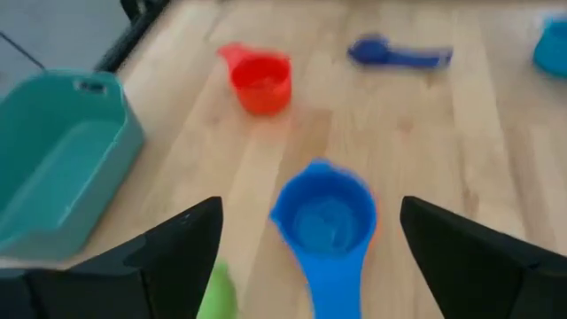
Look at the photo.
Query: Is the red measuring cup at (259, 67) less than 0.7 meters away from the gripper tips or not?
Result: Yes
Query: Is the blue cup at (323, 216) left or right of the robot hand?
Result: Right
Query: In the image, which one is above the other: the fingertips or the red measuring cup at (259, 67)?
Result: The red measuring cup at (259, 67)
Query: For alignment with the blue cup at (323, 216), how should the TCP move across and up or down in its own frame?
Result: Right: 2.4 centimeters; down: 8.3 centimeters
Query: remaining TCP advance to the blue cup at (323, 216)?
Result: 13.6 centimeters
